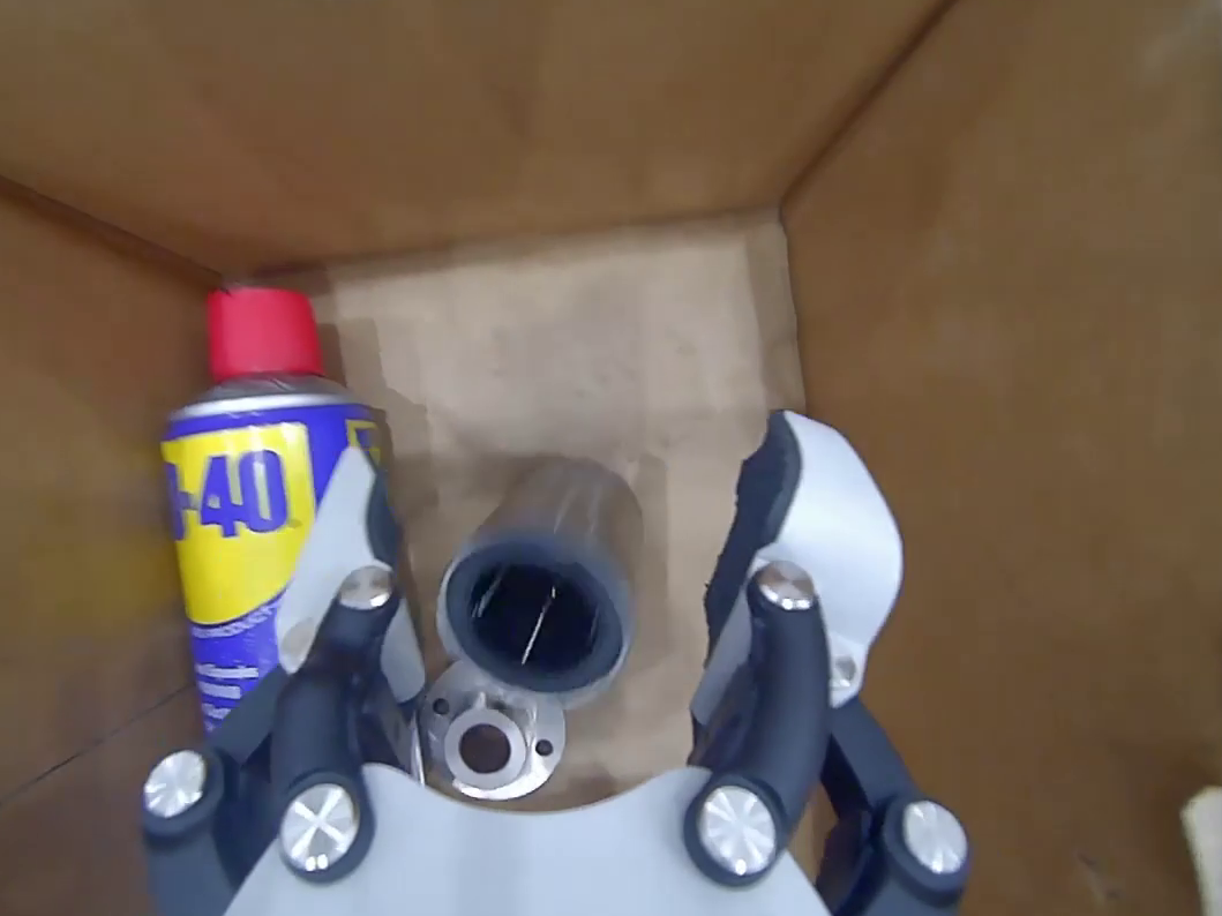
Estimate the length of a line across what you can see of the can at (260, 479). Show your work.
Physical span ~ 11.4 cm
Opposite edges: (195, 673), (313, 322)
Span in pixels = sqrt((313 - 195)**2 + (673 - 322)**2) = 370 px
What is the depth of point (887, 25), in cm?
11.7
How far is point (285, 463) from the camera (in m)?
0.155
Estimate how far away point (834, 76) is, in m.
0.135
